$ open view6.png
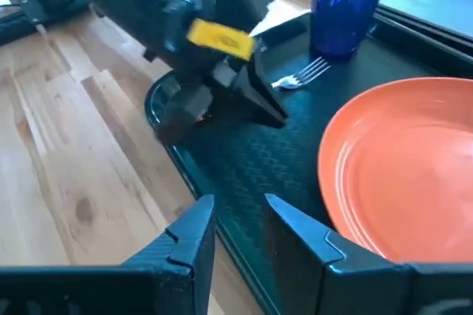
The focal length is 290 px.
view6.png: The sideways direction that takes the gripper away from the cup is left.
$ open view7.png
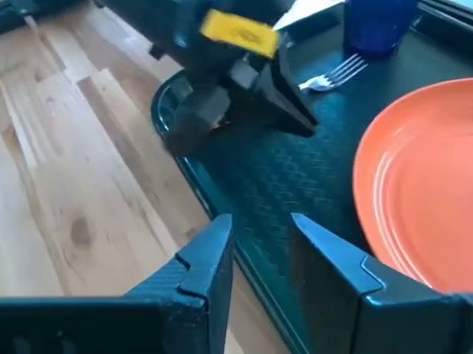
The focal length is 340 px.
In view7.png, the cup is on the right.
